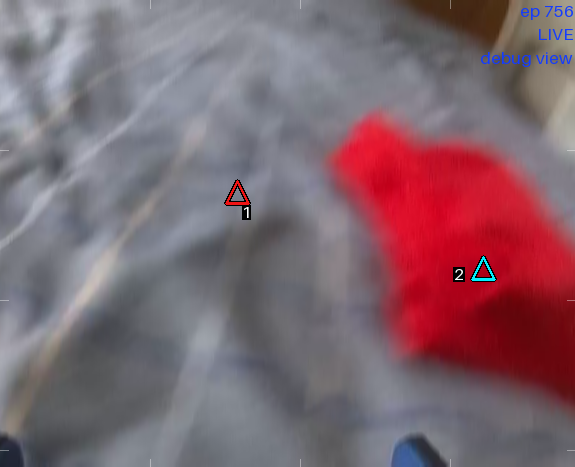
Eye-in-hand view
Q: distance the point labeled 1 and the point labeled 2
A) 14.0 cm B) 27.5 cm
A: A
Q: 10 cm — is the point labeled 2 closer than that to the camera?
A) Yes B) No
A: B
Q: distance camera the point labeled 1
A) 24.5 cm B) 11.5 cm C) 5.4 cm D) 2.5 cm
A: A
